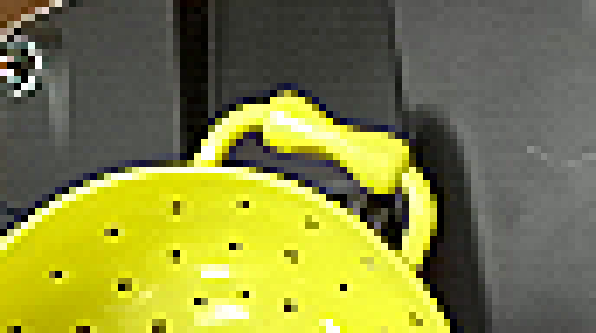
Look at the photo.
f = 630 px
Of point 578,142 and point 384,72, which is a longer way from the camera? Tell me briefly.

Point 384,72 is farther.

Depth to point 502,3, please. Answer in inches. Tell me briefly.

Approximately 15.9 inches.

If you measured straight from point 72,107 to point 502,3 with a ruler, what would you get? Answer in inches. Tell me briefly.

Close to 15.2 inches.

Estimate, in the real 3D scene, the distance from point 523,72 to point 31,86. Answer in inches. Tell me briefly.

Around 17.5 inches.

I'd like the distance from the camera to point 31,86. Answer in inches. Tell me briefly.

About 24.1 inches from the camera.

